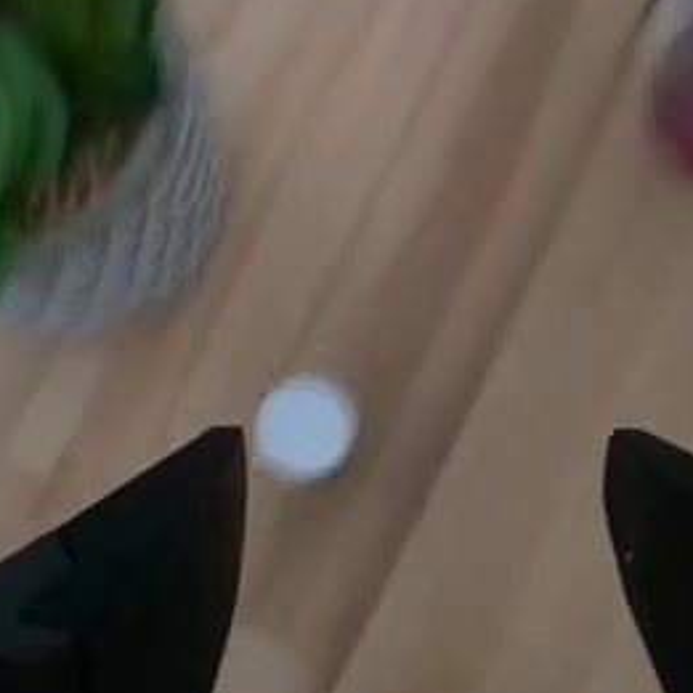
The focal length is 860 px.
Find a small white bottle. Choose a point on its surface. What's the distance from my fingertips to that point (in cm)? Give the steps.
Where the fingertips would meet: at (443, 477), depth ≈ 11.0 cm
Small white bottle: at (304, 426), depth ≈ 29.4 cm
Forward = object depth − fingertip depth = 29.4 − 11.0 = 18.4 cm
Right of the fingertips ≈ -3.1 cm
Down from the fingertips ≈ 1.5 cm
Straight-line distance = √(forward² + right² + down²) = √(18.4² + (-3.1)² + 1.5²) = 18.7 cm
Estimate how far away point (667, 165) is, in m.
0.330
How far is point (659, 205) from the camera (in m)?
0.329
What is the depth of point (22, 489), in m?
0.357
